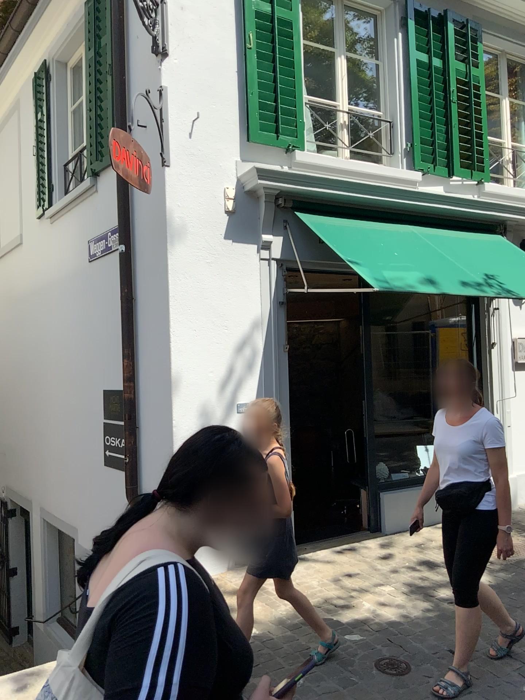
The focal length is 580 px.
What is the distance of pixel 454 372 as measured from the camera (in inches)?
117

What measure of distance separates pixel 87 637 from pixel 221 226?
3.85 metres

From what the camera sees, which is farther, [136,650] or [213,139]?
[213,139]

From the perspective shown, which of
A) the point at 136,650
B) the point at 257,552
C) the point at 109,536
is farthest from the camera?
the point at 257,552

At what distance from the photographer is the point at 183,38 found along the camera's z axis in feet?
14.9

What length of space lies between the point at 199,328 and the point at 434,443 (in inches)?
80.7

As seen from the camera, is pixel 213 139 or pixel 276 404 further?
pixel 213 139

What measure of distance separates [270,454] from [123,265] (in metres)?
2.49

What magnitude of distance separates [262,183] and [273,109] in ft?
2.11

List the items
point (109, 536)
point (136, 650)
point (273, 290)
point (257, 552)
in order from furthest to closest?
point (273, 290) → point (257, 552) → point (109, 536) → point (136, 650)

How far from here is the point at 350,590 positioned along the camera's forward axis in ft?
13.0

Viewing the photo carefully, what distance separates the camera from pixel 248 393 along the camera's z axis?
15.2 ft

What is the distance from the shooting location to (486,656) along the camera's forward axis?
3.21 m

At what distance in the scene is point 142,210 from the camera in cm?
458

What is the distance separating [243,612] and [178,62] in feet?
12.9

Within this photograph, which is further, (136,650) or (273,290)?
(273,290)

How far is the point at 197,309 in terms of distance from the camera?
14.6 feet

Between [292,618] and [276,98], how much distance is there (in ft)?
12.9

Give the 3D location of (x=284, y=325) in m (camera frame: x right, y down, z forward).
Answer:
(0.17, -0.19, 4.89)

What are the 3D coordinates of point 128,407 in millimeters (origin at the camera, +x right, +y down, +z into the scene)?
(-1105, 487, 4770)

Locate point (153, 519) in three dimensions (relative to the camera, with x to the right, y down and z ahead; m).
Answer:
(-0.23, 0.35, 1.20)

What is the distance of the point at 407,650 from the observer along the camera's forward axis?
3.20 metres

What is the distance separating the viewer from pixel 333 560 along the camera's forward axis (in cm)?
464
